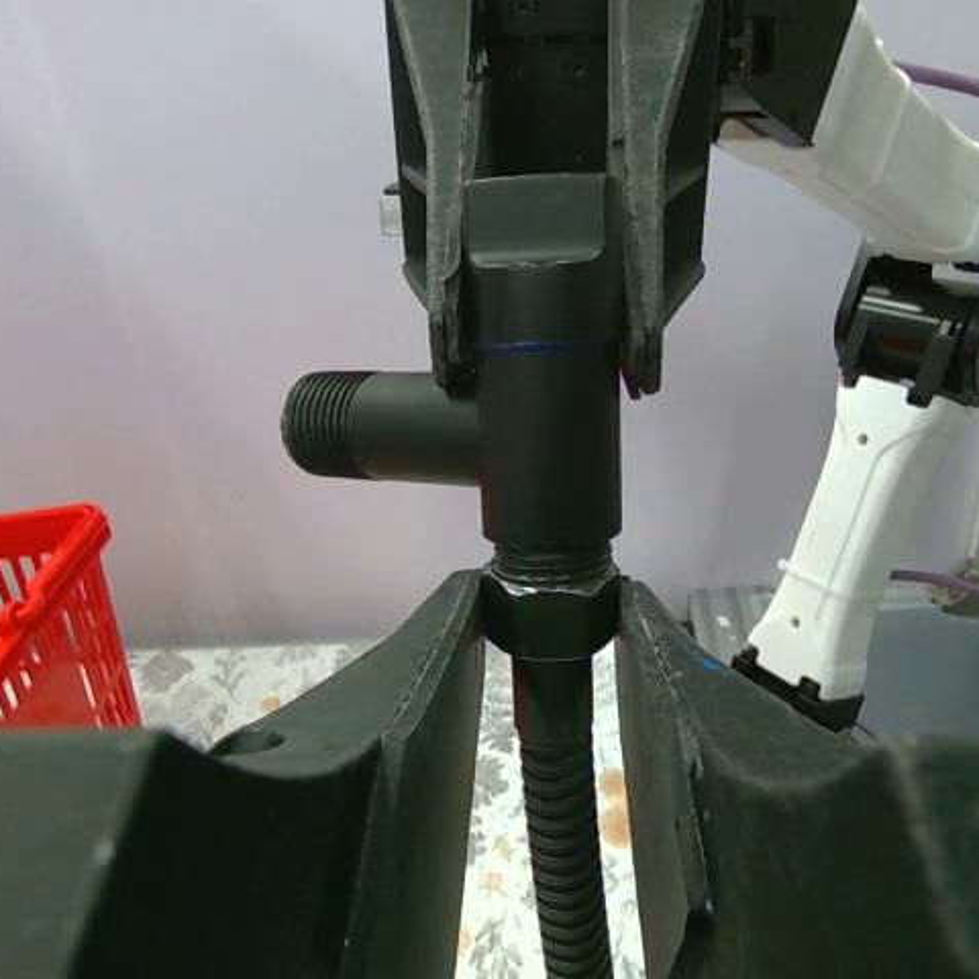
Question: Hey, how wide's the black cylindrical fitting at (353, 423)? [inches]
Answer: 0.7

